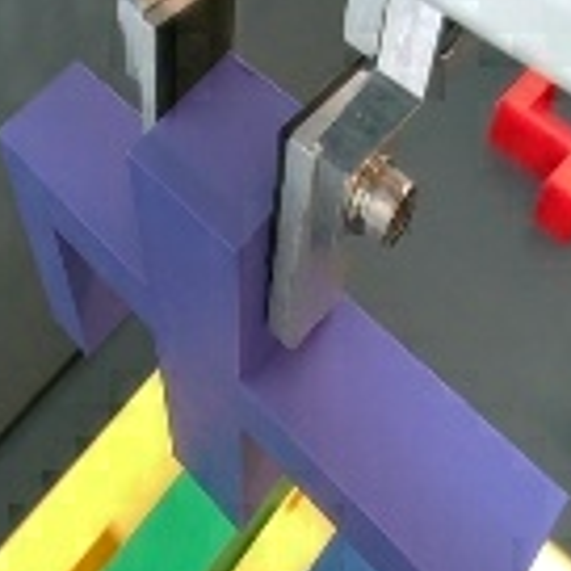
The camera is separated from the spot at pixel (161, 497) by 323 millimetres.
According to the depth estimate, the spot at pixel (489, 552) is 143 millimetres from the camera.
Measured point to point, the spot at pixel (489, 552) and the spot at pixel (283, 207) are 70 millimetres apart.
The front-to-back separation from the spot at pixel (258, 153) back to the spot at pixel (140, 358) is 315 millimetres.
